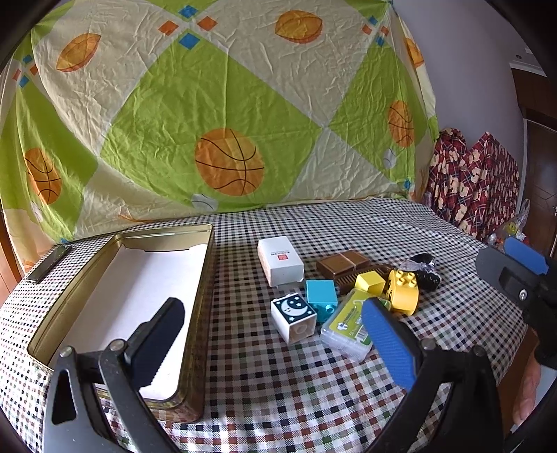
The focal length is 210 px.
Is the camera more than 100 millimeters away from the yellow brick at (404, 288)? yes
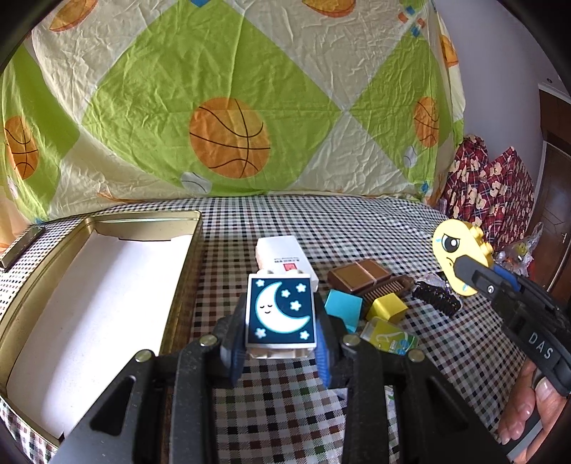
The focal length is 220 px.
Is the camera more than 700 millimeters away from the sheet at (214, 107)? no
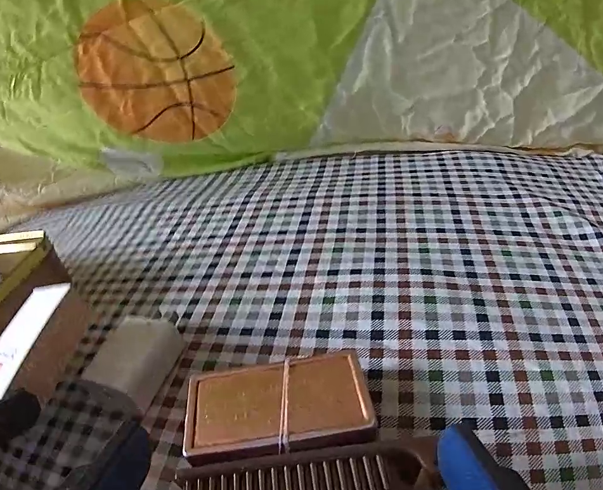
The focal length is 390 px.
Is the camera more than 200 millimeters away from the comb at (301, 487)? no
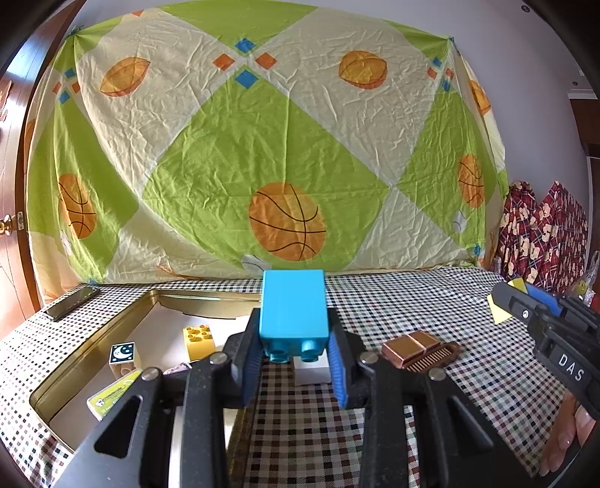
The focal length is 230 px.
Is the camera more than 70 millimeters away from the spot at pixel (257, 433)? yes
